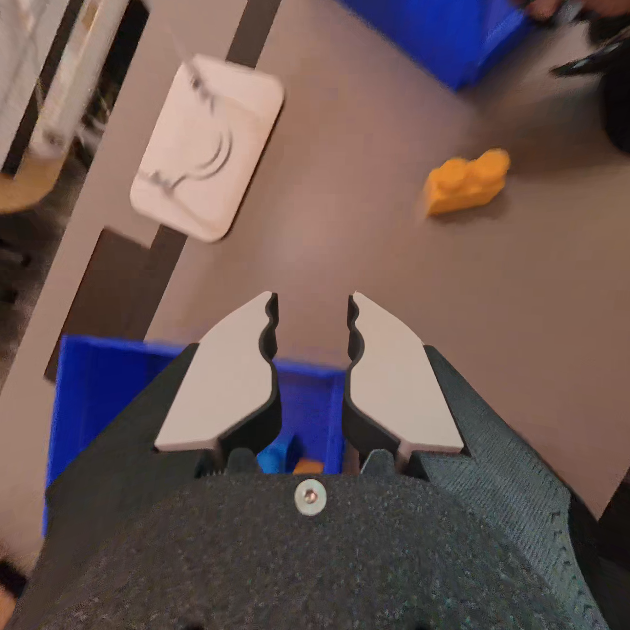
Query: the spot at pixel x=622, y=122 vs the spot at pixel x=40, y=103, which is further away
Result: The spot at pixel x=622, y=122.
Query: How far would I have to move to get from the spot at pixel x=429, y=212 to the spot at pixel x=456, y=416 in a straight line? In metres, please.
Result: 0.281m.
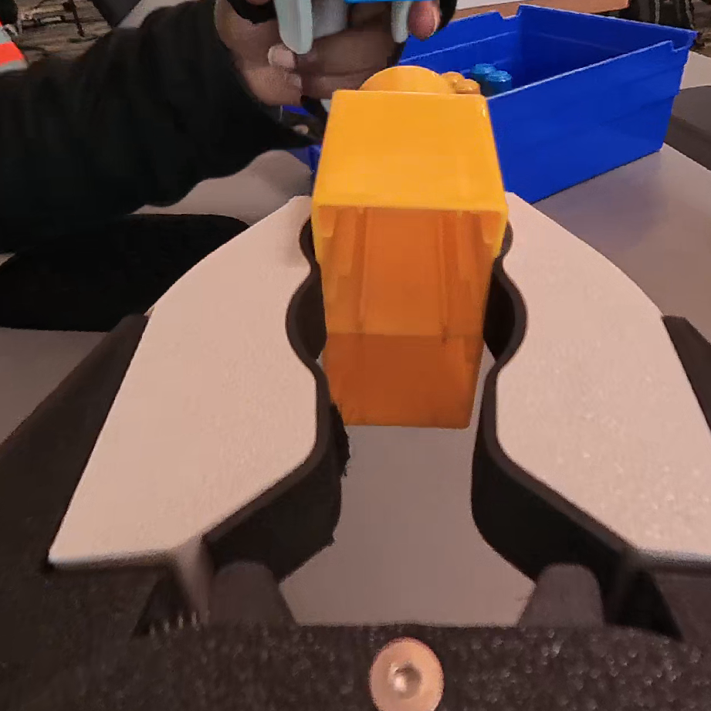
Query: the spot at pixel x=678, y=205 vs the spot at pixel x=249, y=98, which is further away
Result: The spot at pixel x=678, y=205.
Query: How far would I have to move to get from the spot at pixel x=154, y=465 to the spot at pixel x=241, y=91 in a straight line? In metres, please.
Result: 0.323m.
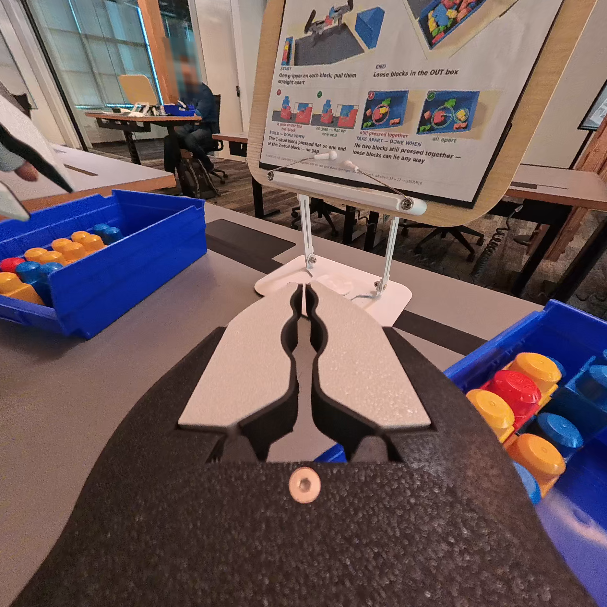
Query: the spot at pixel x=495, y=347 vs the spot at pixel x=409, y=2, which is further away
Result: The spot at pixel x=409, y=2.
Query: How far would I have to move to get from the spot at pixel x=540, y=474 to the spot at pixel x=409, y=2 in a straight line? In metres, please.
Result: 0.410m.
